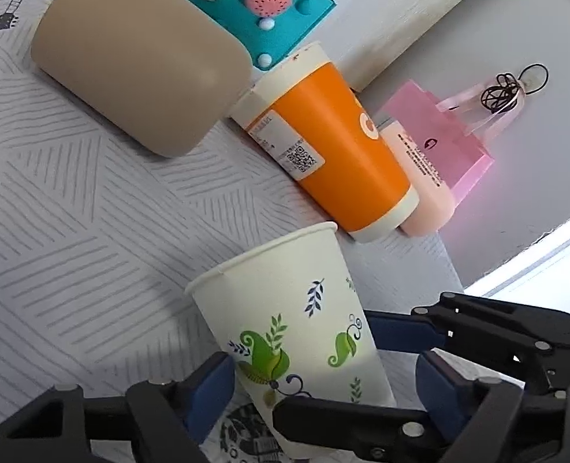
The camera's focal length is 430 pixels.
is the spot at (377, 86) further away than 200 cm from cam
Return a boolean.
false
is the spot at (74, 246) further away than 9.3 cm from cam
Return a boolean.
true
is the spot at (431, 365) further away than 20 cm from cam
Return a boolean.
false
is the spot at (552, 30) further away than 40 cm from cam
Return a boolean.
true
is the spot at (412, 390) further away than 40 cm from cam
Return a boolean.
false
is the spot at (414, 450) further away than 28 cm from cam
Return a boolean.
false
